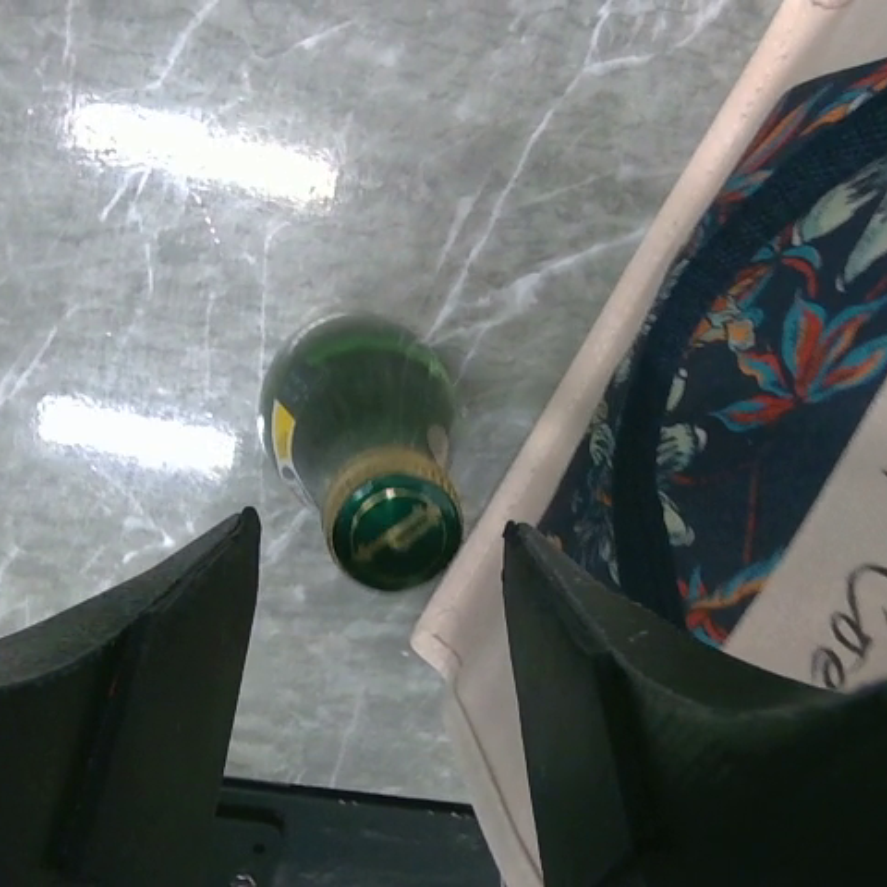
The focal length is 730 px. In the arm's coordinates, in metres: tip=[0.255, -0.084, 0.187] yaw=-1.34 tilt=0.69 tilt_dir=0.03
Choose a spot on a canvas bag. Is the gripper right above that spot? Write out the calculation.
Canvas bag: at (812, 37)
Going straight down, the gripper lands at: (380, 533)
Gap right in the picture: about 0.195 m
Gap up in the picture: about 0.154 m
Picture right, in the arm's axes = (cos(yaw), sin(yaw)) = (cos(-1.34), sin(-1.34)) = (0.229, -0.973)
Picture up, in the arm's axes = (-sin(yaw), cos(yaw)) = (0.973, 0.229)
Move = gap right * picture right + gap up * picture up = 0.195 * (0.229, -0.973) + 0.154 * (0.973, 0.229) = (0.194, -0.154) m
Goal = tip + move = (0.255, -0.084) + (0.194, -0.154) = (0.449, -0.238) m
Length of the move = sqrt(0.194^2 + (-0.154)^2) = 0.248 m
Lined up (within 0.02 m)? 0.248 >= 0.02, so no
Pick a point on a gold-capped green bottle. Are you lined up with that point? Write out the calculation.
Gold-capped green bottle: at (357, 398)
Going straight down, the gripper lands at: (380, 533)
Gap right in the picture: about -0.001 m
Gap up in the picture: about 0.023 m
Picture right, in the arm's axes = (cos(yaw), sin(yaw)) = (cos(-1.34), sin(-1.34)) = (0.229, -0.973)
Picture up, in the arm's axes = (-sin(yaw), cos(yaw)) = (0.973, 0.229)
Move = gap right * picture right + gap up * picture up = -0.001 * (0.229, -0.973) + 0.023 * (0.973, 0.229) = (0.022, 0.006) m
Goal = tip + move = (0.255, -0.084) + (0.022, 0.006) = (0.277, -0.078) m
Length of the move = sqrt(0.022^2 + 0.006^2) = 0.023 m
Lined up (within 0.02 m)? 0.023 >= 0.02, so no
